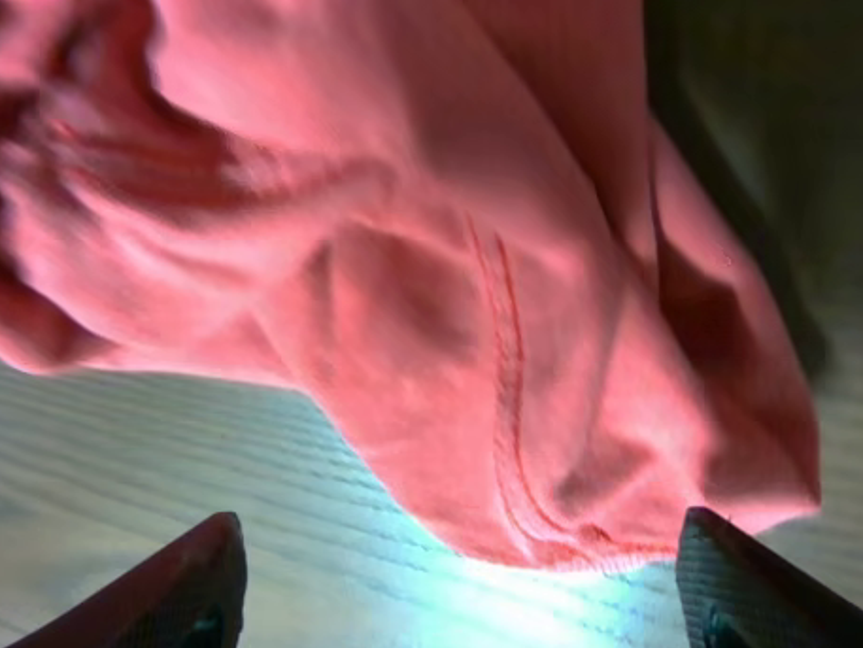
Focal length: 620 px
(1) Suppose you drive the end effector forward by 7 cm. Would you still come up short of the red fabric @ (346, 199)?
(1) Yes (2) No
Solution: 2
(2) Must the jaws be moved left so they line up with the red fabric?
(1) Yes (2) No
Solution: 1
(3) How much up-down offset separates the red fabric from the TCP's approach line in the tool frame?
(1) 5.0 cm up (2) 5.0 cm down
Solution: 1
